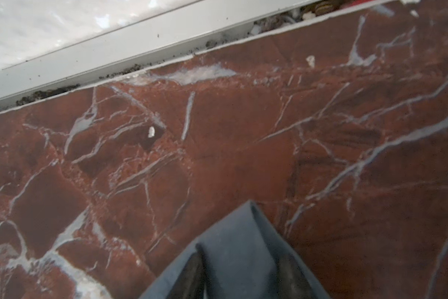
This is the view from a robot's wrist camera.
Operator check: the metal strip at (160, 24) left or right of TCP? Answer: left
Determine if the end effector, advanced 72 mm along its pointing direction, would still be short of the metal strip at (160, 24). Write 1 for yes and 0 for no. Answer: 1
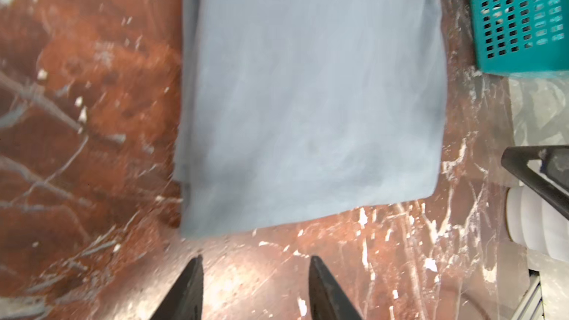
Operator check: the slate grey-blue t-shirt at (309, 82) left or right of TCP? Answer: right
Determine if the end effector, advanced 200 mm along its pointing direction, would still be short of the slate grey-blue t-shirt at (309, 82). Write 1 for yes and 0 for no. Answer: 0
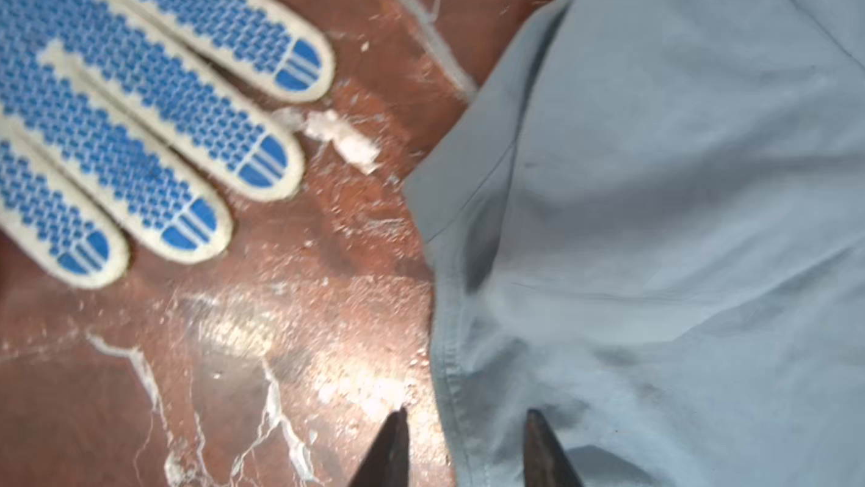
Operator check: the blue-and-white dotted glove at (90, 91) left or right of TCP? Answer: left
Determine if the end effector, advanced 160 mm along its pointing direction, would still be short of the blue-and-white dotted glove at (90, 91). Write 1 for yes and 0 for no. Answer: 0
